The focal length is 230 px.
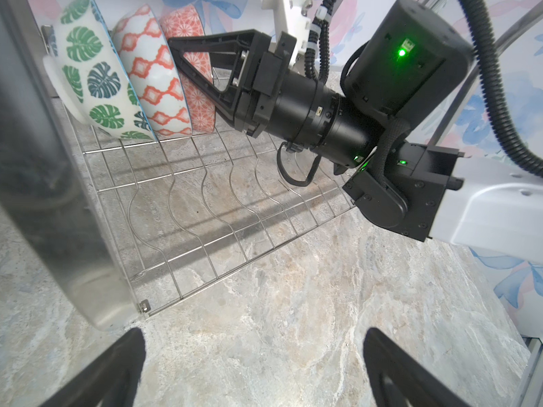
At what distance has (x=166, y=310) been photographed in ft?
0.759

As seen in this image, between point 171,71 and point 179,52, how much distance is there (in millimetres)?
21

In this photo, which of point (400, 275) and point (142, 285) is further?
point (400, 275)

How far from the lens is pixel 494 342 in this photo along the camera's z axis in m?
0.463

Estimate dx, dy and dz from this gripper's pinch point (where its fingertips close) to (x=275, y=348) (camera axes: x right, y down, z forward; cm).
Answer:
(1.0, 10.9, 17.6)

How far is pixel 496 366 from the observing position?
0.440 meters

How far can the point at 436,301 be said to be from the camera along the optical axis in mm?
433

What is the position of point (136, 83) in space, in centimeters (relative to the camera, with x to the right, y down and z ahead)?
(-11.6, -9.6, 19.0)

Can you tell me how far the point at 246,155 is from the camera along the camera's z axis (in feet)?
1.172

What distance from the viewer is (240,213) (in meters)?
0.314

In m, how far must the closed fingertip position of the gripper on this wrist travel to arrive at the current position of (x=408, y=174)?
0.178

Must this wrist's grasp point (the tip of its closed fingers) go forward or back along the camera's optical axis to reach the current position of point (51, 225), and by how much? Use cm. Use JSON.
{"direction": "back", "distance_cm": 2.6}

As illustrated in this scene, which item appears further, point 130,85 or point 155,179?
point 155,179

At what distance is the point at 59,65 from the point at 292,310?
1.058 ft

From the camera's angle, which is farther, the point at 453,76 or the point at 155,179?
the point at 155,179

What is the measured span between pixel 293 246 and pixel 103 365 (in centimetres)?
28.1

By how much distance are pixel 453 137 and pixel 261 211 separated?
545 mm

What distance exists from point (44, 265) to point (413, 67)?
0.222 metres

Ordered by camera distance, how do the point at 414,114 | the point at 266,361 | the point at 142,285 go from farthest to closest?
the point at 266,361
the point at 142,285
the point at 414,114

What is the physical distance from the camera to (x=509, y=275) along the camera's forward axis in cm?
55.2

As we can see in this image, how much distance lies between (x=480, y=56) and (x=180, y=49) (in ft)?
0.710

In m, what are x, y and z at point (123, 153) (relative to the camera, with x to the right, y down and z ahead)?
(-0.184, -0.057, 0.271)

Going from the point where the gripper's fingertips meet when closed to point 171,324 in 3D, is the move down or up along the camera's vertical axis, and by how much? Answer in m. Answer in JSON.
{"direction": "down", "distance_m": 0.065}

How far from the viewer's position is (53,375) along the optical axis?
17.6 cm

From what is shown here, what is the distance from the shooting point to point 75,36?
0.158 metres

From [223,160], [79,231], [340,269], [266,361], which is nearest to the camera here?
[79,231]

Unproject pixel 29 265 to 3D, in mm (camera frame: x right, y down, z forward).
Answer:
(-223, 53, 194)
